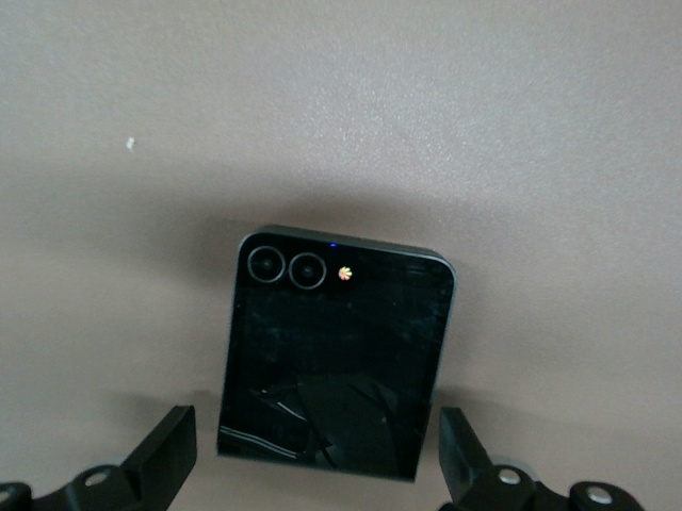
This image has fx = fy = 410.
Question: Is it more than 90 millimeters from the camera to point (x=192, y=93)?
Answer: yes

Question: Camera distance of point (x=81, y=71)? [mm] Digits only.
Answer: 133

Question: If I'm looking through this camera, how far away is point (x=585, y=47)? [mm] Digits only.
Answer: 129

